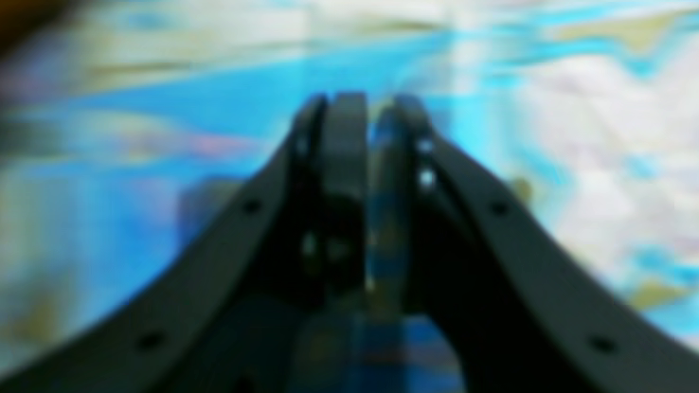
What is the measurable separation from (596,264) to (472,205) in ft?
0.236

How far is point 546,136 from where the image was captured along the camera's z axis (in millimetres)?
127

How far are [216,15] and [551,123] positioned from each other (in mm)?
83

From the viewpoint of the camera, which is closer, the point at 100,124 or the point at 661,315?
the point at 100,124

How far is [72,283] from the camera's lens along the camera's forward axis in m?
0.111

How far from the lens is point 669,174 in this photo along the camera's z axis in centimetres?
13.6

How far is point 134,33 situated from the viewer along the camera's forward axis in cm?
10.6

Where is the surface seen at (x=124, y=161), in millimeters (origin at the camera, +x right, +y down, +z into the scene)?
(-47, -7, 109)

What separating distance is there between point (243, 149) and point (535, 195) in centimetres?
7.2

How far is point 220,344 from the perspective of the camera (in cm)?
6.6

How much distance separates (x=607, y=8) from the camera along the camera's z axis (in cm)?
12.5

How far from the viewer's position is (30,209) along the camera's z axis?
0.352 feet

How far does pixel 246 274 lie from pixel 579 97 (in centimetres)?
9.7

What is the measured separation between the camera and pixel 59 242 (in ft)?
0.359

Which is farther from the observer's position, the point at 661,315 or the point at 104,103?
the point at 661,315

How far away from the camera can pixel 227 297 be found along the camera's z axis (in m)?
0.067

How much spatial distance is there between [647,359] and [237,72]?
0.090 meters

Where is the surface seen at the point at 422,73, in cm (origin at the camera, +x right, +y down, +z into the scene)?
(1.7, -2.9, 11.8)

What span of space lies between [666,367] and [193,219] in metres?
0.090

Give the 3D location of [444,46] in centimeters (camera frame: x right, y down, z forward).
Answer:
(2.2, -3.5, 11.8)
